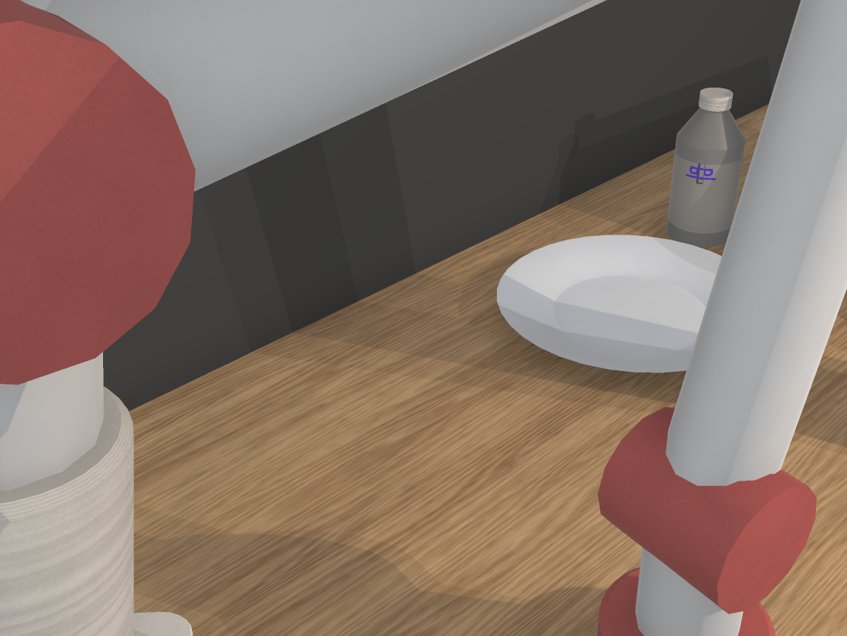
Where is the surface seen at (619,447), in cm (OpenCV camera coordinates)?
(9.9, 6.5, 50.7)

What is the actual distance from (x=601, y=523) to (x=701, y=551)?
201 millimetres

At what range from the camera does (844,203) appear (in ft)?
1.366

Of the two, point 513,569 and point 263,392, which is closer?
point 513,569

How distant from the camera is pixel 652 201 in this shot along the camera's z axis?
108.6 centimetres

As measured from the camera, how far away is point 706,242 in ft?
3.249

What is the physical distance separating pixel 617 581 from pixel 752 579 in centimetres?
10.8

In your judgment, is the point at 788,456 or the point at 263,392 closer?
the point at 788,456

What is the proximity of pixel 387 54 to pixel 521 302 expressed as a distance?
0.652 meters

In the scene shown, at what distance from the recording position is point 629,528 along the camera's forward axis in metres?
0.506

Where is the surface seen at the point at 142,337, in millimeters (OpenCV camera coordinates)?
(-215, 15, 771)

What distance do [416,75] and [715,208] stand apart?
772mm

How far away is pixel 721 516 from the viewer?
18.19 inches

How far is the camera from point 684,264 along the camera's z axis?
3.075 ft

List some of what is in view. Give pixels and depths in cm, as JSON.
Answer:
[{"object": "plate", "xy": [612, 300], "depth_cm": 90.2}]

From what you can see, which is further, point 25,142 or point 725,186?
point 725,186

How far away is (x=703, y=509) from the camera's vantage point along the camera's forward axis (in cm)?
46.8

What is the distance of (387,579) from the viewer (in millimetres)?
628
